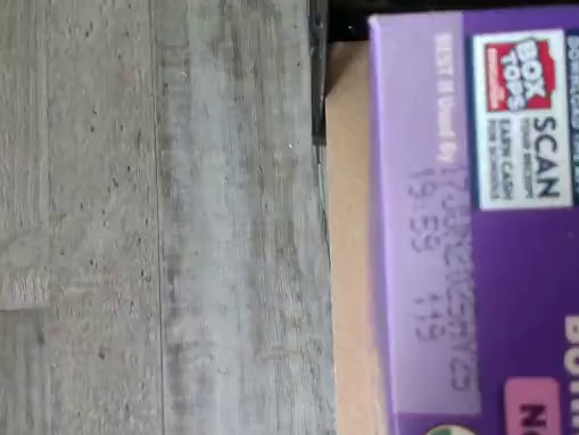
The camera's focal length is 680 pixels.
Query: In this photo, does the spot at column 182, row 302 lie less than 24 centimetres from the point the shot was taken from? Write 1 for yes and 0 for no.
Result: 0
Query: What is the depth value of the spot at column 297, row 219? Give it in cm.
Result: 37.0 centimetres
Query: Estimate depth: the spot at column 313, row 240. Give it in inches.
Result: 14.5 inches
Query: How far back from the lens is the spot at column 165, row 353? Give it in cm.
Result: 36.5 centimetres
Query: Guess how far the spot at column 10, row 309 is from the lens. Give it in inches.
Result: 14.5 inches
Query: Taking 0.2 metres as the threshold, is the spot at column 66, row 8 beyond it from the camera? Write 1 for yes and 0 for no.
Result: 1
